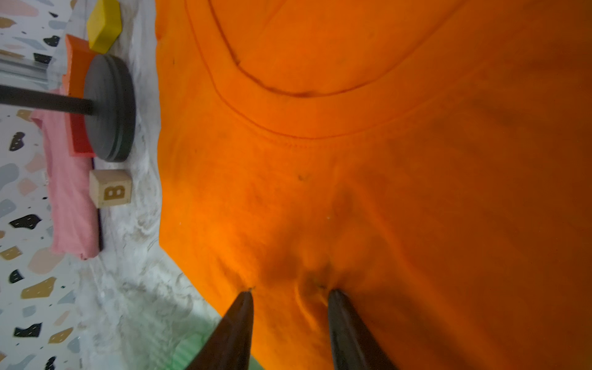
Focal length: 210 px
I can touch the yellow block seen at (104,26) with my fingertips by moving twenty centimetres to the left, thirteen centimetres up and nineteen centimetres forward.
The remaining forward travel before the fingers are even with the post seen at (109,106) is sixteen centimetres.
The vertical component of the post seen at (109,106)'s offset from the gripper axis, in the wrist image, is six centimetres up.
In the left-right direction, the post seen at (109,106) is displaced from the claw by nineteen centimetres to the left.
